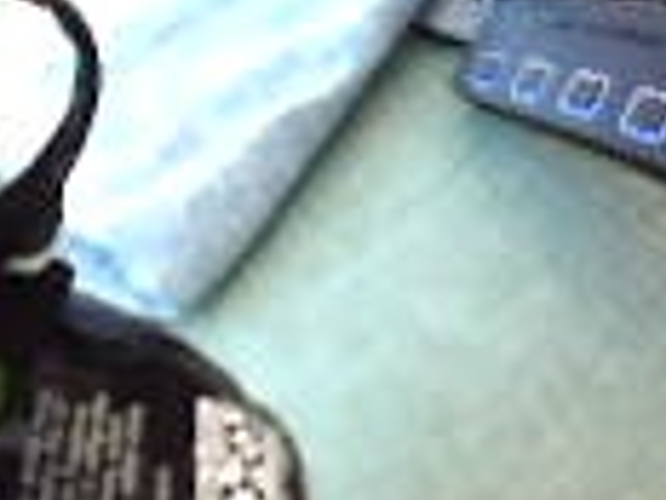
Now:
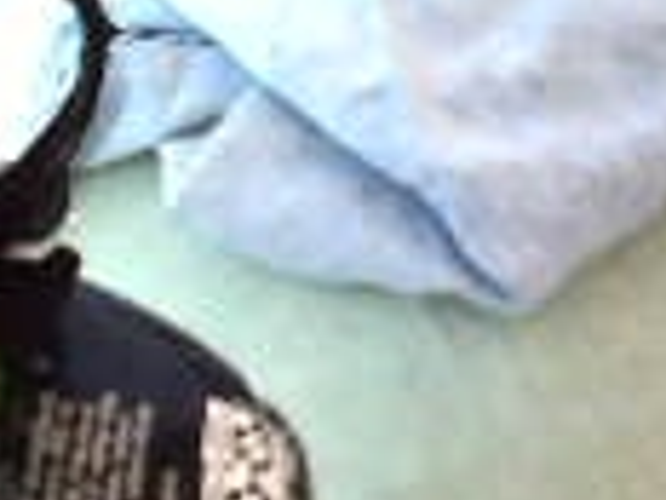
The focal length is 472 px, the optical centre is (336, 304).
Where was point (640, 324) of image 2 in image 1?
[276, 299]
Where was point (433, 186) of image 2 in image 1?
[100, 232]
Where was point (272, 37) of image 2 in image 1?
hidden
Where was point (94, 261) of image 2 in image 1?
out of view
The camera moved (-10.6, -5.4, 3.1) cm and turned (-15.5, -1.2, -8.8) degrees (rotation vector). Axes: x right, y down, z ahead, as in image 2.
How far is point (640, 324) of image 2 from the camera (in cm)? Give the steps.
In image 1: (276, 299)
Lens distortion: too large to triangulate
Estimated depth ≈ 12.5 cm
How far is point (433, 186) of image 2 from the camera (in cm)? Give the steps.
In image 1: (100, 232)
Lens distortion: too large to triangulate
Estimated depth ≈ 12.4 cm
